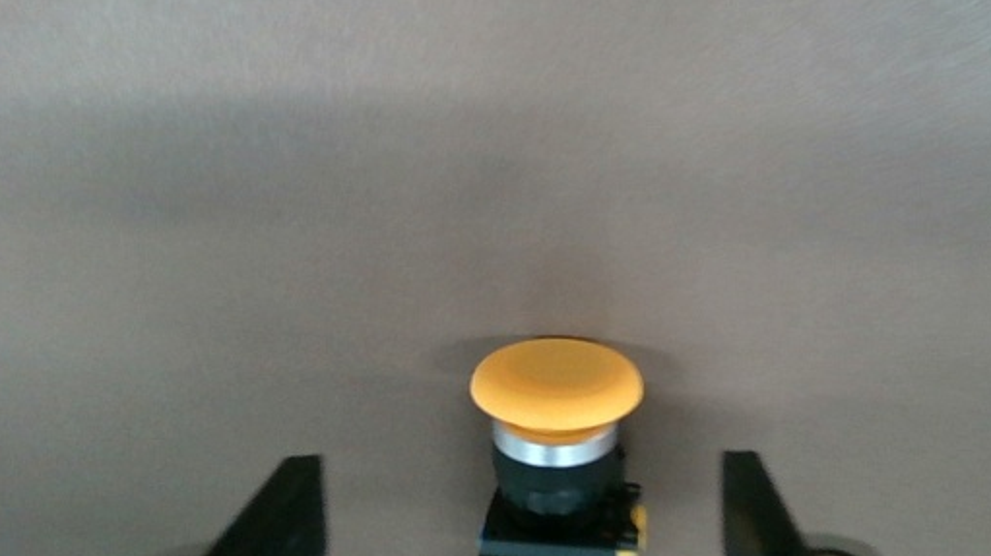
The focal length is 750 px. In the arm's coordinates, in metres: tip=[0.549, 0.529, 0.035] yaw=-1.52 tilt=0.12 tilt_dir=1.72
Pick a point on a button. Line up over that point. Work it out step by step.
Button: at (555, 477)
Where the gripper would land: (525, 466)
Offset right in the picture ≈ 0.006 m
Offset up in the picture ≈ -0.002 m
Picture right, in the arm's axes = (cos(yaw), sin(yaw)) = (cos(-1.52), sin(-1.52)) = (0.051, -0.999)
Picture up, in the arm's axes = (-sin(yaw), cos(yaw)) = (0.999, 0.051)
Move = offset right · picture right + offset up · picture up = 0.006 · (0.051, -0.999) + (-0.002) · (0.999, 0.051) = (-0.002, -0.006) m
New position = tip + move = (0.549, 0.529) + (-0.002, -0.006) = (0.547, 0.523) m
Distance to move = √((-0.002)² + (-0.006)²) = 0.006 m
Lined up already (within 0.02 m)? 0.006 < 0.02, so yes
